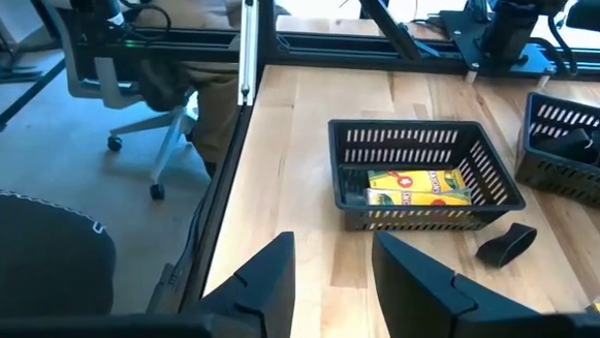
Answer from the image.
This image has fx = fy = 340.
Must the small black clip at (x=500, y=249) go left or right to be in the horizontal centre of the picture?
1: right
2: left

2

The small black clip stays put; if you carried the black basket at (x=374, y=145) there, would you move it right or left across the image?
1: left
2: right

2

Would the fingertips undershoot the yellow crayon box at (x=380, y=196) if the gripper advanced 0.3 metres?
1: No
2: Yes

1

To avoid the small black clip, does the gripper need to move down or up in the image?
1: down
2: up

2

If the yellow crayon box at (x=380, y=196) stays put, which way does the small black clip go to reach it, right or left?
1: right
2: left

2

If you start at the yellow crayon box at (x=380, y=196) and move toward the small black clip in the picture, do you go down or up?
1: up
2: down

2

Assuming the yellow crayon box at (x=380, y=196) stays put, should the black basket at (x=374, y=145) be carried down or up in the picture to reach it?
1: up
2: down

2

